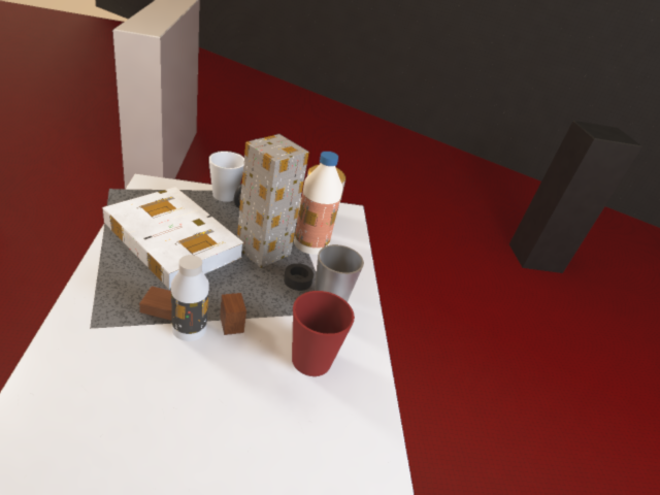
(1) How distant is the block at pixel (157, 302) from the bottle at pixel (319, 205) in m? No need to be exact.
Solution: In the real scene, the bottle at pixel (319, 205) and the block at pixel (157, 302) are separated by 0.31 m, point to point.
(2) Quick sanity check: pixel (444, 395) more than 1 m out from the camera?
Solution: Yes.
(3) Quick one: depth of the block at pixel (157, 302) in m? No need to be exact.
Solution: In this image, the depth of the block at pixel (157, 302) is roughly 0.69 m.
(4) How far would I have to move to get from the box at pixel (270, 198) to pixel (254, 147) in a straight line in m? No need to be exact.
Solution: Going straight from the box at pixel (270, 198) to pixel (254, 147) covers 0.08 m.
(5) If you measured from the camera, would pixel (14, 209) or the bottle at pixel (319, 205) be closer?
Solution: Between pixel (14, 209) and the bottle at pixel (319, 205), the one closer to the camera is the bottle at pixel (319, 205).
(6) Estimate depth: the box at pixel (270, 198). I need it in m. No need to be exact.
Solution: The box at pixel (270, 198) appears at a camera distance of 0.74 m.
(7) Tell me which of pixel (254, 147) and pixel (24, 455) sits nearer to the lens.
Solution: Of pixel (24, 455) and pixel (254, 147), the one nearer the lens is pixel (24, 455).
